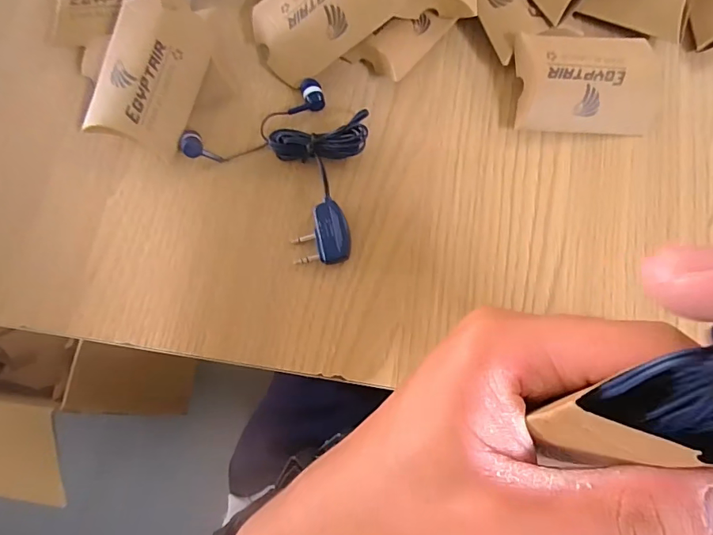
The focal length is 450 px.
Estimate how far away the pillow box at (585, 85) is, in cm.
27.0
